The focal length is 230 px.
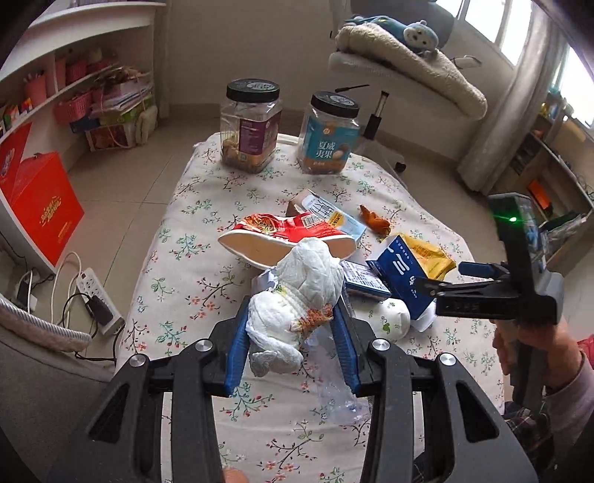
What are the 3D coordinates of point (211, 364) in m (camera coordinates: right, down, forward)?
(-0.028, 0.042, 0.069)

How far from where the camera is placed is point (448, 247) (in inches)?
16.04

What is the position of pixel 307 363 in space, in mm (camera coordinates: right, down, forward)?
(17, 133, 235)

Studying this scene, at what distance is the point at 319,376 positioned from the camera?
8.98 inches

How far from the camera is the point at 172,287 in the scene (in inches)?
10.21

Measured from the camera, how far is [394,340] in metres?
0.234

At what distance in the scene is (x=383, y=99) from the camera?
0.743 meters

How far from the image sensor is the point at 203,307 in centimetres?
25.5

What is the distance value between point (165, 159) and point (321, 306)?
1000 mm

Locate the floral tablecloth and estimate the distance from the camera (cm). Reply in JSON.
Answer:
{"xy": [193, 267], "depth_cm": 28.3}

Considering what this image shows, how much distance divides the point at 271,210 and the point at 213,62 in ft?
3.589

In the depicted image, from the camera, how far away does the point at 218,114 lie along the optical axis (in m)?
1.114

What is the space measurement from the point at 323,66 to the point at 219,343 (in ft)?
4.274

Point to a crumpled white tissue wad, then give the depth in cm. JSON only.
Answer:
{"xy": [297, 297], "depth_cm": 11.0}

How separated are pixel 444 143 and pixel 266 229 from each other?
5.286 ft

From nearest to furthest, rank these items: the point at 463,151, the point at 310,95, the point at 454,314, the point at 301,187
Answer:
the point at 454,314
the point at 301,187
the point at 310,95
the point at 463,151

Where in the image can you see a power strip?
(96,297)

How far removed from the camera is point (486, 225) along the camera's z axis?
3.397 ft

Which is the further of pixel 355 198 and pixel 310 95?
pixel 310 95

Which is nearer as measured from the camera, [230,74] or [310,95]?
[230,74]
